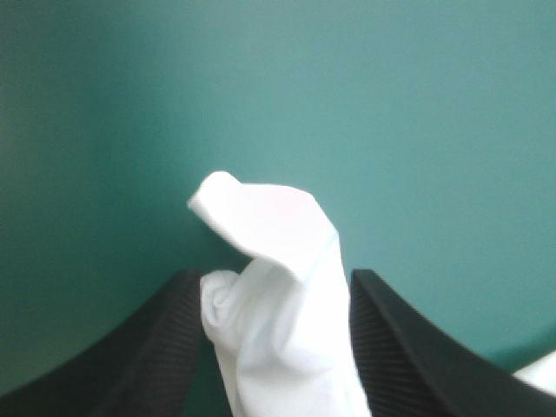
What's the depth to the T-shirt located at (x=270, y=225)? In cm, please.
Roughly 18.1 cm.

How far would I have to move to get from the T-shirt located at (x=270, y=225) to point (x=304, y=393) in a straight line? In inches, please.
It's about 2.7 in.

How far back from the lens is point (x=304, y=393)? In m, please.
Around 0.171 m.

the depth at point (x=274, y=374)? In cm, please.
I'd say 16.6 cm.

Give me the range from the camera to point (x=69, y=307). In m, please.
Looks like 0.195 m.

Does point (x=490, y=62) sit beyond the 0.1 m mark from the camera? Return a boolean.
True

